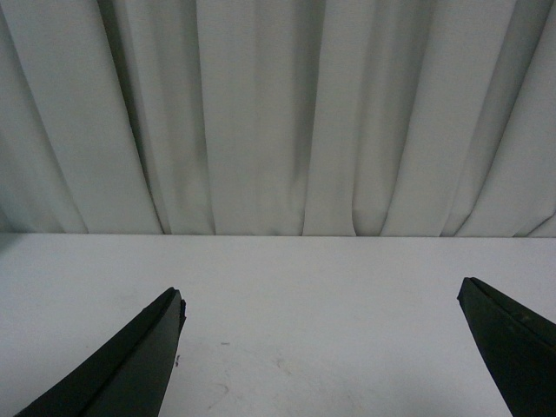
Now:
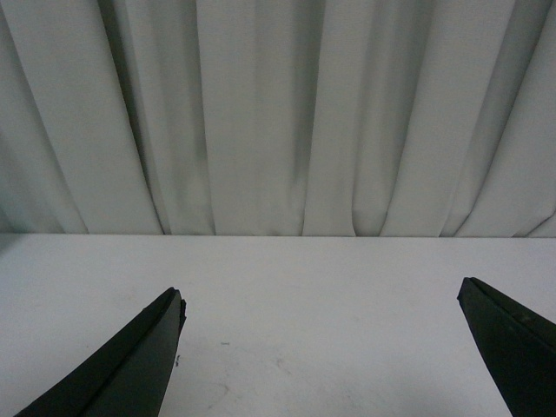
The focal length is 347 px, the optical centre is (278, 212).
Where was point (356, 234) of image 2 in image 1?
[356, 233]
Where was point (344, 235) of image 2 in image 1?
[344, 235]
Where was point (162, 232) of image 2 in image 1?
[162, 231]
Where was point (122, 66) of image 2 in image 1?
[121, 65]
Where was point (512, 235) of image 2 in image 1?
[513, 235]
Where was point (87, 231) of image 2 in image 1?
[87, 231]
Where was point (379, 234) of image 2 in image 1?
[379, 233]
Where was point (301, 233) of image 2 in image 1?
[301, 233]
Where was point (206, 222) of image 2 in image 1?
[206, 222]
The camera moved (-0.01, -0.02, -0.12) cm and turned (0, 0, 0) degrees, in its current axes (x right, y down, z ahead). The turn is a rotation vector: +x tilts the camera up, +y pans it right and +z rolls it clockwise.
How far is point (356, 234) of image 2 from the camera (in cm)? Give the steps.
In image 1: (356, 233)
Lens distortion: small
Corrected for the turn = (356, 233) rotated by (0, 0, 0) degrees = (356, 233)
Disparity in y = 233 - 234 = -1 px, too small to triangulate
Depth: about 56.8 cm
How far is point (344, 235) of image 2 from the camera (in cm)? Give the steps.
In image 1: (344, 235)
Lens distortion: small
Corrected for the turn = (344, 235) rotated by (0, 0, 0) degrees = (344, 235)
Disparity in x = 344 - 344 = 0 px, too small to triangulate
Depth: about 56.6 cm
